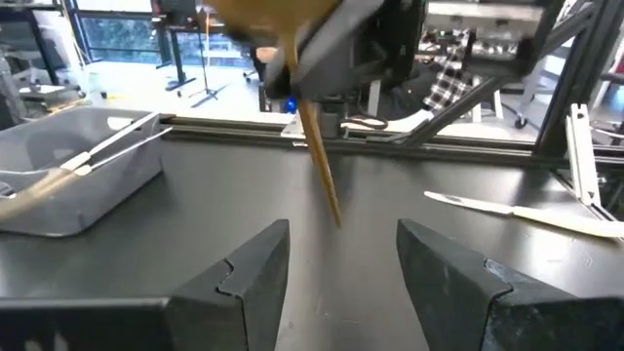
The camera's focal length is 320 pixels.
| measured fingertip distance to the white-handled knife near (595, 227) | 39.6 centimeters |
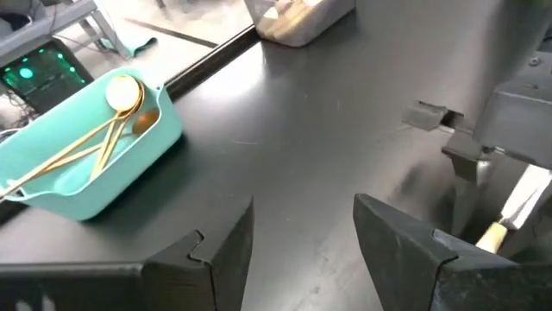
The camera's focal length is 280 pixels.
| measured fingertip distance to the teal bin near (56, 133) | 42.7 centimeters |
